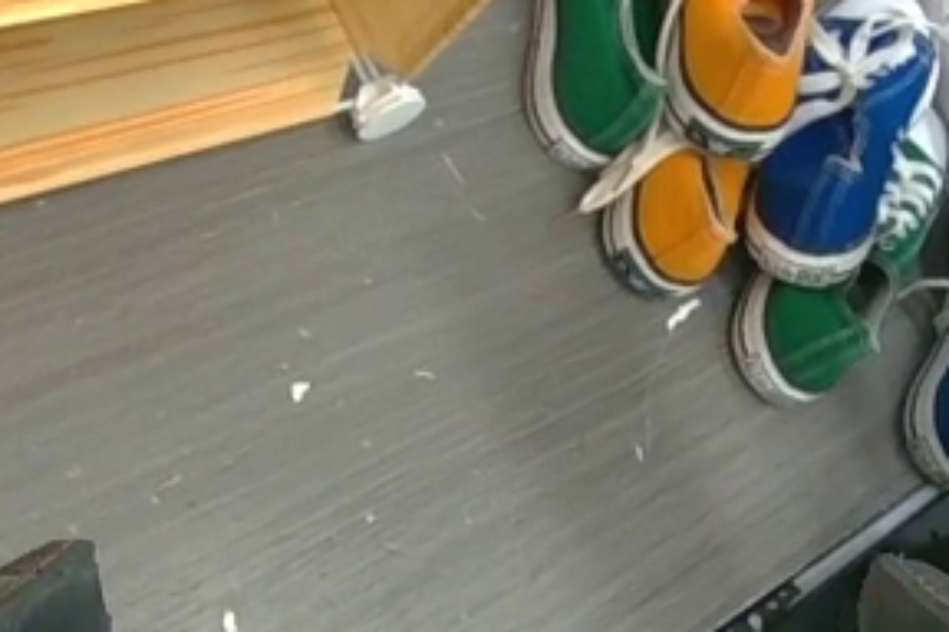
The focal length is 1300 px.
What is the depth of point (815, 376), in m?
0.695
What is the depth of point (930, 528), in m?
0.741
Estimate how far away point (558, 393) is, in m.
0.640
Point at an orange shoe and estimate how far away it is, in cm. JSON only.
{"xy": [670, 228], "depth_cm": 65.8}
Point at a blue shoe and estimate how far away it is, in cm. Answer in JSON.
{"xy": [868, 90], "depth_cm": 72.4}
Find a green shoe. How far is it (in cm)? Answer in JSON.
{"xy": [598, 103], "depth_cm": 65.5}
